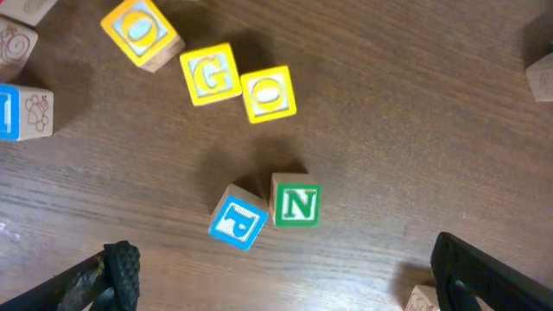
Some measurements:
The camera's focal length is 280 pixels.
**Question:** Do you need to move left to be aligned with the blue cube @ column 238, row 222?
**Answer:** yep

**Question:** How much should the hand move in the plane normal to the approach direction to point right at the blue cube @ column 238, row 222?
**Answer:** left: 0.025 metres, then down: 0.049 metres

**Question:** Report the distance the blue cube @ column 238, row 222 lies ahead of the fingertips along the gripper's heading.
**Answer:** 0.076 metres

